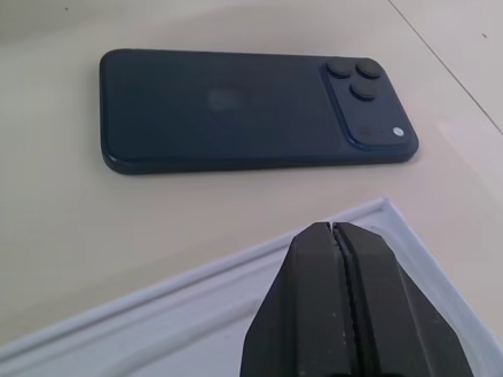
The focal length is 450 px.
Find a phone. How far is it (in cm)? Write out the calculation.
Position in the image: (199, 97)
Opposite edges: (101, 111), (403, 111)
Size in pixels = 403 - 101 = 302 px
Physical size ≈ 15.4 cm
Depth = focal length × physical size / size in pixels = 450 × 15.4 / 302 = 22.9 cm
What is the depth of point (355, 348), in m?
0.062
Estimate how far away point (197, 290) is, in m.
0.173
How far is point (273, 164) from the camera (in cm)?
21.5
